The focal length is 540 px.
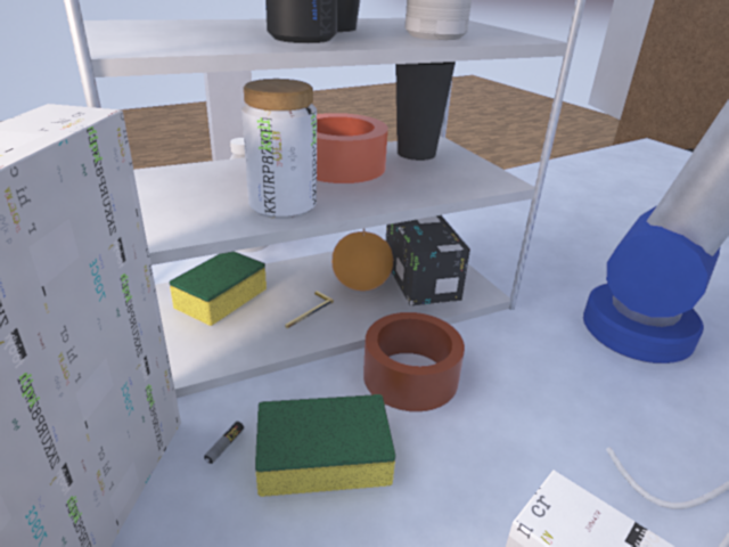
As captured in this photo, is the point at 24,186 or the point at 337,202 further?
the point at 337,202

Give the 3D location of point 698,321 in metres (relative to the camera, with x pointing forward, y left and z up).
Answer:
(0.619, -0.383, -0.055)

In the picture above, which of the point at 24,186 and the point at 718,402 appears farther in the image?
the point at 718,402

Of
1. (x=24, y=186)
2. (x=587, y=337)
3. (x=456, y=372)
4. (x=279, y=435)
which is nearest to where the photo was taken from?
(x=24, y=186)

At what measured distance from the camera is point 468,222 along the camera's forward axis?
898 mm

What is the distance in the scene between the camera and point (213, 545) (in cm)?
40.4

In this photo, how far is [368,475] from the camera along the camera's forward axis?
442mm

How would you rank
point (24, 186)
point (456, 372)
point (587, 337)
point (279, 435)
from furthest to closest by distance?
1. point (587, 337)
2. point (456, 372)
3. point (279, 435)
4. point (24, 186)

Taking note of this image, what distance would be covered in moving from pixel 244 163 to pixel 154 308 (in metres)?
0.26

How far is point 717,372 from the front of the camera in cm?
59.9

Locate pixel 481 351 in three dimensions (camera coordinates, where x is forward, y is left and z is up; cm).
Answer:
(61.2, -13.2, -8.8)

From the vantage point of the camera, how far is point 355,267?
643 mm

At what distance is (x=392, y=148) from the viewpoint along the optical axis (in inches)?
27.58

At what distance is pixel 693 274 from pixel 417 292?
289 millimetres

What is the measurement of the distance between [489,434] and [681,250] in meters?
0.27

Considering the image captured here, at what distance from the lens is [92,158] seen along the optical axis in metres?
0.33

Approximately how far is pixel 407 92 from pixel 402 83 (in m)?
0.01

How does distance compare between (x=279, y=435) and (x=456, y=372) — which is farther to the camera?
(x=456, y=372)

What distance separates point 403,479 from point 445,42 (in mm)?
389

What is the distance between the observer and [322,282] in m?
0.70

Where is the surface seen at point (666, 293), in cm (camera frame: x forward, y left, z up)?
(56.7, -31.7, -2.1)

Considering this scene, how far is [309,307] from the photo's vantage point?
2.136 feet

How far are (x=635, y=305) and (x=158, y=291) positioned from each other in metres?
0.56
